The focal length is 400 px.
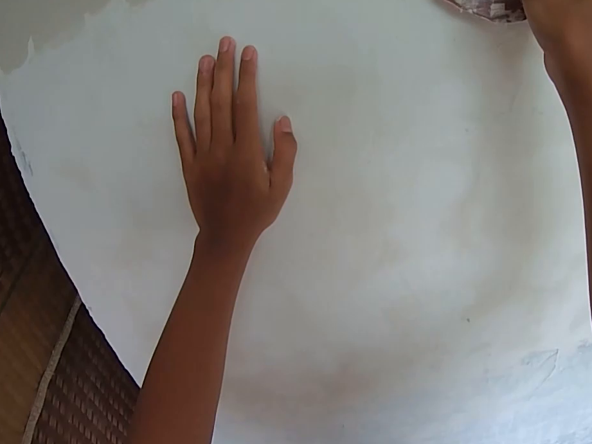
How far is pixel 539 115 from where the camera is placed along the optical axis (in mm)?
312

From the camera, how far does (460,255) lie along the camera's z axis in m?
0.403

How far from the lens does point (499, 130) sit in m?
0.327

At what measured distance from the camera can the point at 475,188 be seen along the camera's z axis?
0.362m

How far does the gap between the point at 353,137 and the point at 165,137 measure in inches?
6.64

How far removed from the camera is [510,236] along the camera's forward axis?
38.7 centimetres

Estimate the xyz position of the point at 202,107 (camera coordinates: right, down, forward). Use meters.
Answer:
(-0.080, -0.094, 0.312)

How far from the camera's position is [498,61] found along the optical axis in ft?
0.956

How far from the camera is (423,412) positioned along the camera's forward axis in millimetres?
571

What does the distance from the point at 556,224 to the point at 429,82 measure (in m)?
0.225

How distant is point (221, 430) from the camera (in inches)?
24.18

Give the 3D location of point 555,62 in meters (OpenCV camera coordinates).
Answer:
(0.165, -0.113, 0.206)

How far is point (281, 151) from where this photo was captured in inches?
13.02

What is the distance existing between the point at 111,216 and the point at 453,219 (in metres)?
0.354

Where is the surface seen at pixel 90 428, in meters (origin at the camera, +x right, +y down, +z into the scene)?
(-0.360, 0.322, 0.525)

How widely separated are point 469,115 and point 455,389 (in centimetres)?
43.0
